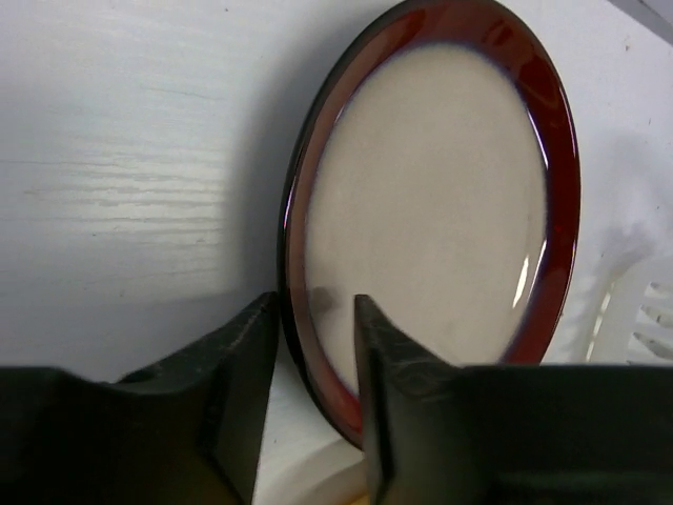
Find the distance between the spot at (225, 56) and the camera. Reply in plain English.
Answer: In this image, the depth of the spot at (225, 56) is roughly 13.1 centimetres.
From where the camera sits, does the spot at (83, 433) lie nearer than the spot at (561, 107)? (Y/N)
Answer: Y
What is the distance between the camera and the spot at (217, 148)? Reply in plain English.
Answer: From the lens, the spot at (217, 148) is about 13.3 centimetres away.
